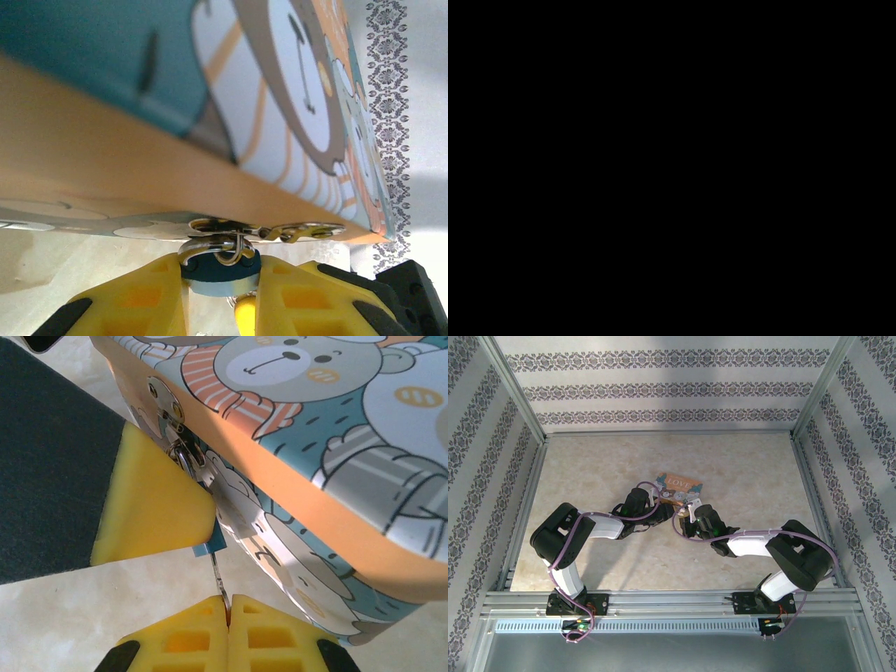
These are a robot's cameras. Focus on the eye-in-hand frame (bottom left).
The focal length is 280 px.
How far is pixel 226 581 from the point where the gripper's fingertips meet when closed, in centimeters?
5.3

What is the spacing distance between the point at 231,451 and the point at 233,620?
0.044m

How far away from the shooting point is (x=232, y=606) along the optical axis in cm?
8.1

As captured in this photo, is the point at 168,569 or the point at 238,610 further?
the point at 168,569

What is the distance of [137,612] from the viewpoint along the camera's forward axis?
15.1 cm

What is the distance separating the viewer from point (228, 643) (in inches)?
2.48

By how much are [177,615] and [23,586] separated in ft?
0.512

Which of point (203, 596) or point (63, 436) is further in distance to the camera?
point (203, 596)

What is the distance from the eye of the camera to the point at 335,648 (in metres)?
0.060

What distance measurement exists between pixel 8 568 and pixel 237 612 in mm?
56

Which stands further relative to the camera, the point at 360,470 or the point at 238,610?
the point at 238,610

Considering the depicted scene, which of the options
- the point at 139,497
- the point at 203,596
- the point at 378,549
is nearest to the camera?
the point at 378,549

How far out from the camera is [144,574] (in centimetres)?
16.0

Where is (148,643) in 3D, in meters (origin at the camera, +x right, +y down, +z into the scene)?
(-0.017, 0.031, 0.063)

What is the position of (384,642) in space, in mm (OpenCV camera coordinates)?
(69, 58, 117)

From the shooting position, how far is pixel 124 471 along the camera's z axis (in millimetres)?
65

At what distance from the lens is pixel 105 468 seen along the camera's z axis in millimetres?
63

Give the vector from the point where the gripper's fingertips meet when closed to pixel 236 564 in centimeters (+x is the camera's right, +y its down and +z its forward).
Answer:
(0.6, -0.5, 5.6)

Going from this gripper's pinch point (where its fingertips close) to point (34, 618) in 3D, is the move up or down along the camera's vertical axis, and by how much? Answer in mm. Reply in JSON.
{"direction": "down", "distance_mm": 32}

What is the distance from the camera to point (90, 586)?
0.165m

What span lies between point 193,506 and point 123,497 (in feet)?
0.077

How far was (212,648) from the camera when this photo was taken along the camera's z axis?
0.061 meters

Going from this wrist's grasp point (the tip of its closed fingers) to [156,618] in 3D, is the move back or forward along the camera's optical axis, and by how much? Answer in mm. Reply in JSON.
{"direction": "forward", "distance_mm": 55}

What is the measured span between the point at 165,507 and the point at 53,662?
0.454ft

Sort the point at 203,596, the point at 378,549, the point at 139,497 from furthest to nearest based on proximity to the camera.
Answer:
the point at 203,596, the point at 139,497, the point at 378,549

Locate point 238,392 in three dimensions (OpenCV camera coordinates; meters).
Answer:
(0.003, -0.027, 0.064)
